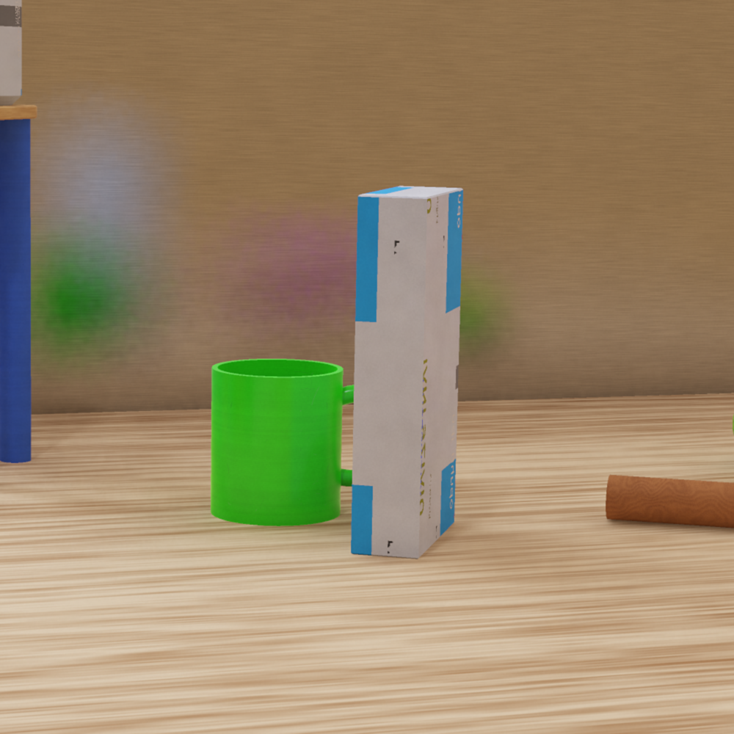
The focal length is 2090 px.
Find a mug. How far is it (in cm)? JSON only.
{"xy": [277, 441], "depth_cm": 113.5}
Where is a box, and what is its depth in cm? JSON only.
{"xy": [406, 369], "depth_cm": 105.9}
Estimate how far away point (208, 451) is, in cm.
135.8
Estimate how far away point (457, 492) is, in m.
1.24
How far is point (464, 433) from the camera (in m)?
1.45
